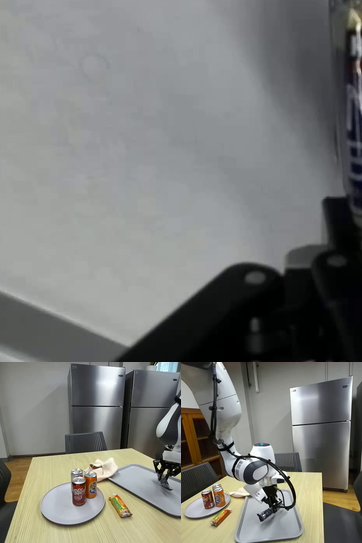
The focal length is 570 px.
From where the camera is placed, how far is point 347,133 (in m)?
0.126

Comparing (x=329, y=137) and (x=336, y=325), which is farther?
(x=329, y=137)

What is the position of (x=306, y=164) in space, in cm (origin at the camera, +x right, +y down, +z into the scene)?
(4.3, -0.6, 19.0)

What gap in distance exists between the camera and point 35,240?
0.689 ft

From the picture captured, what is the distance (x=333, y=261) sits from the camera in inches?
4.74

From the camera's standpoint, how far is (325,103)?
0.180 metres

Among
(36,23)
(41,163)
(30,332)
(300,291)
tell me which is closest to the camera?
(300,291)

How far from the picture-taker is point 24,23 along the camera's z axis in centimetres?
17.4

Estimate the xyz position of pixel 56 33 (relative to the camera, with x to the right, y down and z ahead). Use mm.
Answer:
(-35, -43, 175)

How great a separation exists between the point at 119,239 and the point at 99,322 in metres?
0.039

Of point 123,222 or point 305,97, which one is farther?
point 123,222

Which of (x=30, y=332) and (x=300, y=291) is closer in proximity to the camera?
(x=300, y=291)

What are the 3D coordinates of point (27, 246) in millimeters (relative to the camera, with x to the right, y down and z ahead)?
(-52, 23, 211)

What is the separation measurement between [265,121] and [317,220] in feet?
0.144

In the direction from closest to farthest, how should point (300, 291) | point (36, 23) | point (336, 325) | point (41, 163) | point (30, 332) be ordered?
point (336, 325) < point (300, 291) < point (36, 23) < point (41, 163) < point (30, 332)

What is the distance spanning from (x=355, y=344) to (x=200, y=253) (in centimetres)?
12.4

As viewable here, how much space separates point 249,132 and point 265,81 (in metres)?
0.018

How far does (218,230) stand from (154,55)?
0.218 ft

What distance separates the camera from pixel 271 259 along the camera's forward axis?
0.210 meters

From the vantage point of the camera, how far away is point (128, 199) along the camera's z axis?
0.200 metres

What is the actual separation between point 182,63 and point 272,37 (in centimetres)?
2.9

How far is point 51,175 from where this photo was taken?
19.7 centimetres

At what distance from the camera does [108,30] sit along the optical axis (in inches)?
6.82
